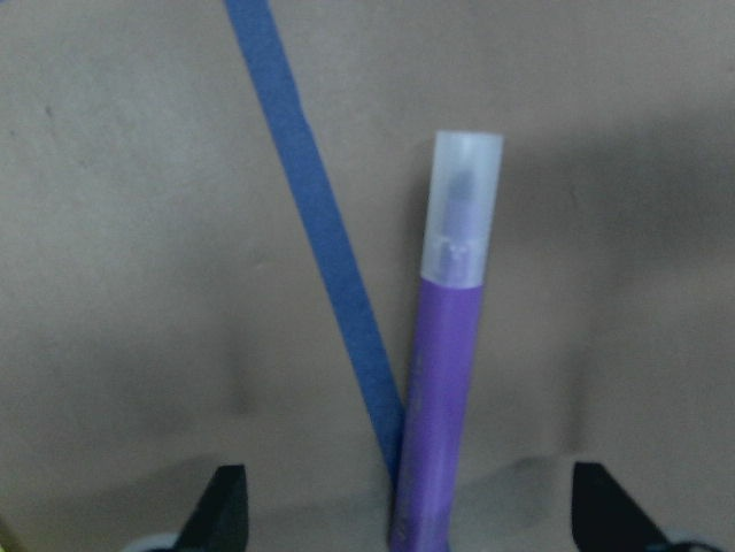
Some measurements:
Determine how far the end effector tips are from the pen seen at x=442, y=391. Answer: 3.6 cm
